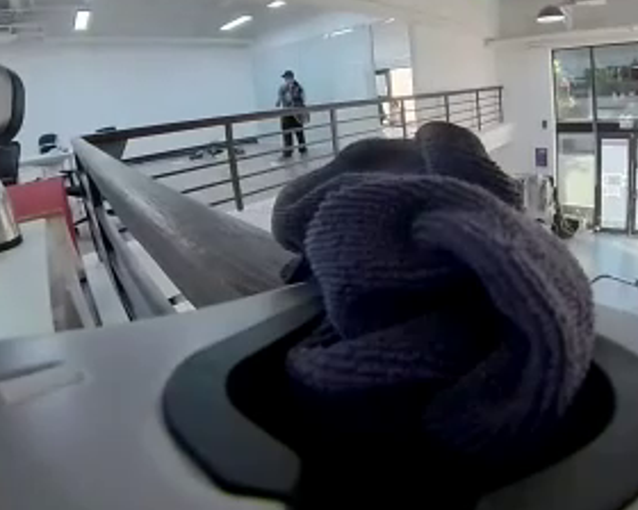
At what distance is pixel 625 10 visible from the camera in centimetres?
228.9

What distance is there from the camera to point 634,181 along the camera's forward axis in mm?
3797

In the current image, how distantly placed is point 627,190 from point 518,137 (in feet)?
6.744

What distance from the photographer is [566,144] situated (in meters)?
4.381

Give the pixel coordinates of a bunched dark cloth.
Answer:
[438,283]

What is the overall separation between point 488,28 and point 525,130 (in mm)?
1866

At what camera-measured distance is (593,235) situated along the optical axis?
4.589m

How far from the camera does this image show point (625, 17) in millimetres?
2379

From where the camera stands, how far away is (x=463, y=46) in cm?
385.2

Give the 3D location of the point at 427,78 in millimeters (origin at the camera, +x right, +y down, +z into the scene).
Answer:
(1252, -2103, 3618)

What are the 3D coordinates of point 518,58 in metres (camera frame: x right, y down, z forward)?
(3.123, -3.025, 4.169)

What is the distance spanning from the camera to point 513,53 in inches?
164.62

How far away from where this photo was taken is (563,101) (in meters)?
4.066

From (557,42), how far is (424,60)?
2.397 metres

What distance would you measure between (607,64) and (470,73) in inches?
87.69
